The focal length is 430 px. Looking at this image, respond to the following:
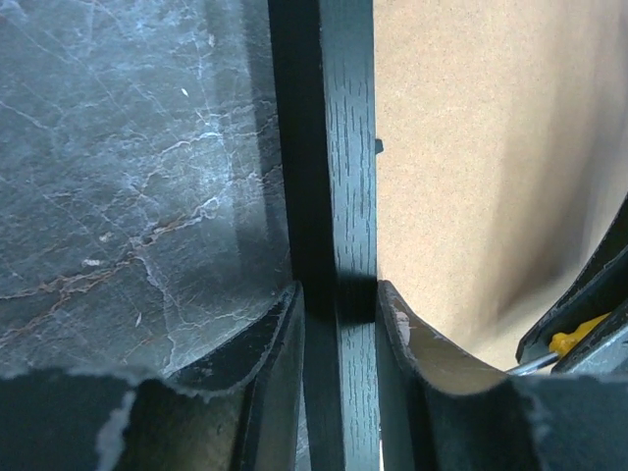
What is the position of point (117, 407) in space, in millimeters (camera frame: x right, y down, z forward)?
(-15, 13, 33)

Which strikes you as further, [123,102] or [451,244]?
[451,244]

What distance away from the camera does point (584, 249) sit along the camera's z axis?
0.971 ft

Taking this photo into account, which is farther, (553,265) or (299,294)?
(553,265)

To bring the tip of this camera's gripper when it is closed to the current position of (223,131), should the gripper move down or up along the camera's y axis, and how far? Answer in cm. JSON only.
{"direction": "up", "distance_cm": 4.9}

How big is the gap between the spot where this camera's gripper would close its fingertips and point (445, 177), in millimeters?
77

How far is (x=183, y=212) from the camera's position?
12.5cm

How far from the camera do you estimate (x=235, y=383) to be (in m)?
0.068

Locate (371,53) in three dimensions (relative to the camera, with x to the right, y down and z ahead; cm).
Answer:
(1.7, -5.3, 12.3)

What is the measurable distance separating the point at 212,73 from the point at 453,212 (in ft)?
0.417

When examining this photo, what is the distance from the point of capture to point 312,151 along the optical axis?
0.416 feet

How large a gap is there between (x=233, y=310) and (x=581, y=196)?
248 mm

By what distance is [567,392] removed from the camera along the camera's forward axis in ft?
0.103

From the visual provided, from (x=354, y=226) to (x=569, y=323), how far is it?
0.448ft

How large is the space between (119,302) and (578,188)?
27.4cm

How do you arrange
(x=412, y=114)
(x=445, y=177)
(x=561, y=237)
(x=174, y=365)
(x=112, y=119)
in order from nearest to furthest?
(x=112, y=119) → (x=174, y=365) → (x=412, y=114) → (x=445, y=177) → (x=561, y=237)

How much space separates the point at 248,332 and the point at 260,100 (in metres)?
0.070

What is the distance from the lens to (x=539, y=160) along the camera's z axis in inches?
9.01

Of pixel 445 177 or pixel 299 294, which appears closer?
pixel 299 294

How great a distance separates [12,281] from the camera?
106 mm

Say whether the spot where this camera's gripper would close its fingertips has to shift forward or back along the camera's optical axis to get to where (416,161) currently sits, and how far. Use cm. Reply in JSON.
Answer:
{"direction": "forward", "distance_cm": 2.5}

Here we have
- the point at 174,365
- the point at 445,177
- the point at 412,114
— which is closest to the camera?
the point at 174,365

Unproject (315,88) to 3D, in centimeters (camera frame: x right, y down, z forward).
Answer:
(0.1, -4.1, 11.9)

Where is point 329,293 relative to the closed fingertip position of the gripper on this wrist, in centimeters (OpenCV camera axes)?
(-0.4, 0.0, -0.9)

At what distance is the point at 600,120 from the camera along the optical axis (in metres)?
0.260

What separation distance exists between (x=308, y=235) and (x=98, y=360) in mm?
70

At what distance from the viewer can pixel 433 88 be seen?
168mm
